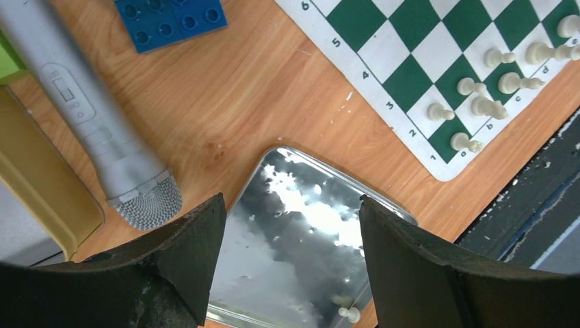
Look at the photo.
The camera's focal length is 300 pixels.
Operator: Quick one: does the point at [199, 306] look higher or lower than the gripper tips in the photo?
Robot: Lower
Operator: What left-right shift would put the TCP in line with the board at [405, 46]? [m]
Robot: Right 0.095 m
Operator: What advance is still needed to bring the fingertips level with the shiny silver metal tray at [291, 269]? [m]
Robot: Roughly 0.026 m
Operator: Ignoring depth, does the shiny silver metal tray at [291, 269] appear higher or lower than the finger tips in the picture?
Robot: Lower
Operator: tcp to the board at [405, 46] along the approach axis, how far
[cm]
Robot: Roughly 15.8 cm
